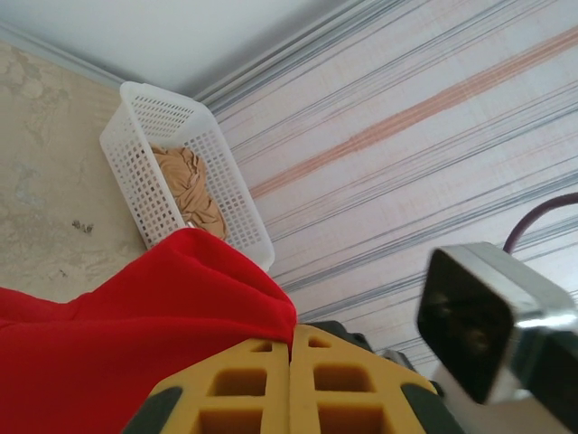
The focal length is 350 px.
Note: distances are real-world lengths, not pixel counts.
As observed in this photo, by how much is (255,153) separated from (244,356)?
2.475 ft

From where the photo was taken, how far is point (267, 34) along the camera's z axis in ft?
2.624

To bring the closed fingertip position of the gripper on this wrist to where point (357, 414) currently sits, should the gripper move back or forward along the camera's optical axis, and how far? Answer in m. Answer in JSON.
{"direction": "back", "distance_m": 0.035}

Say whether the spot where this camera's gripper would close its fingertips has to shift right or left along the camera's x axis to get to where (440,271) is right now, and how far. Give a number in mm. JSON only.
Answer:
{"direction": "right", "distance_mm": 59}

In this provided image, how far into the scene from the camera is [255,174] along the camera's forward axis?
806mm

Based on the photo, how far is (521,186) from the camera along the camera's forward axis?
0.630 m

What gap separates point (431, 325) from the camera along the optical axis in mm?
142

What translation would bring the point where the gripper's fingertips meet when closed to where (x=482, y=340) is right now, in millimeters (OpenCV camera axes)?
(64, 7, 21)

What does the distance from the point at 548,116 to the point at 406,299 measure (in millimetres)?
417

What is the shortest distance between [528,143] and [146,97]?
0.663 m

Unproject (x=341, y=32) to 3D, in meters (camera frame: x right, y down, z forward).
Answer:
(0.120, -0.387, 0.742)

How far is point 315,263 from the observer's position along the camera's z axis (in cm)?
75.4

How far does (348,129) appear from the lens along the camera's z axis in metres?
0.737

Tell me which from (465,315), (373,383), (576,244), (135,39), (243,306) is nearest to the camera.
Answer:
(373,383)

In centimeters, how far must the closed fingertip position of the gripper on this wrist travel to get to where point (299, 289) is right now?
68.3

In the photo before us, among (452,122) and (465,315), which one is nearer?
(465,315)

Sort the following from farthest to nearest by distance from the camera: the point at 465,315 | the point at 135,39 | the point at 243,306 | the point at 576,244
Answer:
the point at 135,39
the point at 576,244
the point at 465,315
the point at 243,306

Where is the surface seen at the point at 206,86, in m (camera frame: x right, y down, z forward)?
(-0.192, -0.312, 0.855)

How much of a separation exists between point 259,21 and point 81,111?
427mm

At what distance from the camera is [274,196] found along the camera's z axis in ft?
2.591

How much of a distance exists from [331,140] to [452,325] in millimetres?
651

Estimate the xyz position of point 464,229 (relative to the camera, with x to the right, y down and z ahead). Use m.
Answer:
(0.338, 0.027, 0.659)

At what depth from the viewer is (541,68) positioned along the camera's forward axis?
2.039 feet

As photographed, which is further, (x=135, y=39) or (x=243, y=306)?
(x=135, y=39)

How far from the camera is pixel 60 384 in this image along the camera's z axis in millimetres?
106
